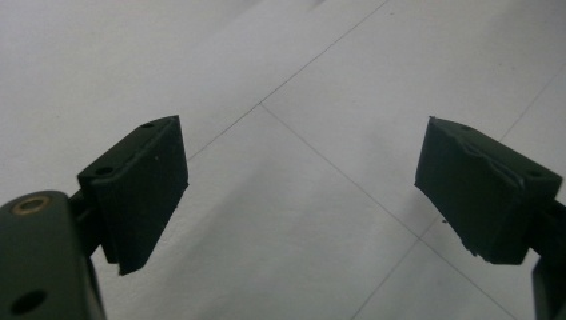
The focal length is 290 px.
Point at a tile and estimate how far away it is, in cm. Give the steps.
Pixel: (454, 60)
Edges: (371, 17), (505, 130)
Span in pixels = sqrt((505 - 371)**2 + (130 - 17)**2) = 175 px
Physical span ~ 9.0 cm
Depth = focal length * physical span / span in pixels = 290 * 9.0 / 175 = 14.9 cm
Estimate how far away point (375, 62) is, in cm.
14.9
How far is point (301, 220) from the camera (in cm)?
11.7
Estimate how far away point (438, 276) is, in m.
0.104
